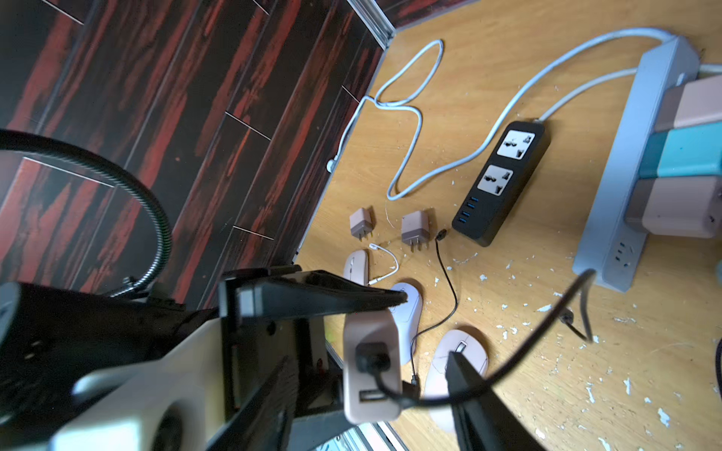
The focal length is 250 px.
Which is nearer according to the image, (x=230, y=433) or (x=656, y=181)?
(x=230, y=433)

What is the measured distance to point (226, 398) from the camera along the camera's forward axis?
134 millimetres

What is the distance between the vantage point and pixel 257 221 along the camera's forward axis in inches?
26.83

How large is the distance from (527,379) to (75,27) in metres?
0.811

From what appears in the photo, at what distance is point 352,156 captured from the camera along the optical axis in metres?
0.641

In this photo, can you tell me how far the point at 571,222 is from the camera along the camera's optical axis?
28.6 cm

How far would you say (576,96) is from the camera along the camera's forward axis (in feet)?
1.064

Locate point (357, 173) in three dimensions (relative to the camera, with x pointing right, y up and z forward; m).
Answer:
(-0.019, 0.111, 0.605)

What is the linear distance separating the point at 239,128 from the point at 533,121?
1.939 feet

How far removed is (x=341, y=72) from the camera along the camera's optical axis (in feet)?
2.327

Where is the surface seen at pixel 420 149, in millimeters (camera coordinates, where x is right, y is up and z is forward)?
(106, 132, 485)

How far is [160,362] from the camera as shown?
0.094m

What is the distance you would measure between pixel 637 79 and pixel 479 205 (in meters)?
0.186

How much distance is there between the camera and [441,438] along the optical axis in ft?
1.018

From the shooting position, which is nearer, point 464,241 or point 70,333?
point 70,333

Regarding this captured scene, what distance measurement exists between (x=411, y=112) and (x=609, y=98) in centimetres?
31.6

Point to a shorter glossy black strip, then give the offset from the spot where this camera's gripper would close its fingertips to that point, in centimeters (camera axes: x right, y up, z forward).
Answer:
[500,183], offset (16.9, 9.9, 23.1)

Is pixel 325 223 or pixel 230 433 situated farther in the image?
pixel 325 223

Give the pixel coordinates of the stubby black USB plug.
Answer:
[370, 357]

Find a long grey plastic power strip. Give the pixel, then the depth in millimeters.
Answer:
(633, 156), 235 millimeters
